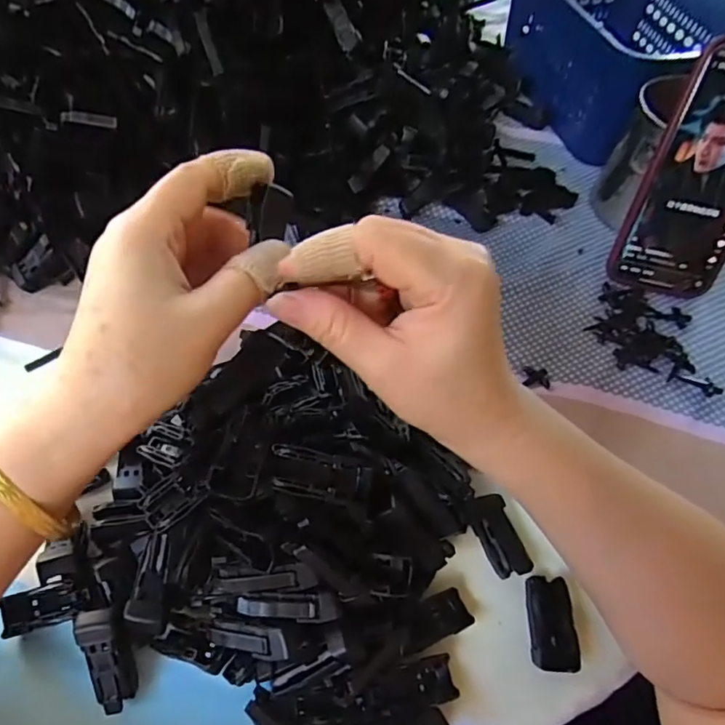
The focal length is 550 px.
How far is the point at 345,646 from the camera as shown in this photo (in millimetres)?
224

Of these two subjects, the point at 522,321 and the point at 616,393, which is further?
the point at 522,321

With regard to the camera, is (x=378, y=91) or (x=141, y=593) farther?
(x=378, y=91)

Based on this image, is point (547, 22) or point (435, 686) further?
point (547, 22)

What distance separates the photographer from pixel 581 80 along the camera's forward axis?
21.99 inches

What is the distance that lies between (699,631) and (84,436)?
276 millimetres

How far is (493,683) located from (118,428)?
0.729 ft

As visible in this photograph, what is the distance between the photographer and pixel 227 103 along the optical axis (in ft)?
1.33

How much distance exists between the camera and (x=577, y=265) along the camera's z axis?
18.70 inches

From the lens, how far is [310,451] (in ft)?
0.76

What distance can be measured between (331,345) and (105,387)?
87 mm

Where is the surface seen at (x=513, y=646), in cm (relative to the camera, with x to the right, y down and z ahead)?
(7.8, 14.9, 28.0)

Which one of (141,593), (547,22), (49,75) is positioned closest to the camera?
(141,593)

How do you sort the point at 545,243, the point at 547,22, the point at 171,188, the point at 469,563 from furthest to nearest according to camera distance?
the point at 547,22
the point at 545,243
the point at 469,563
the point at 171,188

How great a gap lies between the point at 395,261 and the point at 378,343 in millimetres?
31

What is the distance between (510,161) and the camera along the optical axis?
528 mm

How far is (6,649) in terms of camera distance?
24.5cm

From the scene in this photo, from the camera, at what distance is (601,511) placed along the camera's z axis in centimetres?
25.0

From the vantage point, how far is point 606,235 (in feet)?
1.63

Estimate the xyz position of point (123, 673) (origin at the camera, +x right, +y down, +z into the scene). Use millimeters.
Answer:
(-112, 147, 235)

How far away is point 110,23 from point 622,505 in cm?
44.7

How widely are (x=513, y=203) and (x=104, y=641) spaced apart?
1.489ft

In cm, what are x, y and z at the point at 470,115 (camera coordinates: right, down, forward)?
(9.3, -21.6, 52.7)
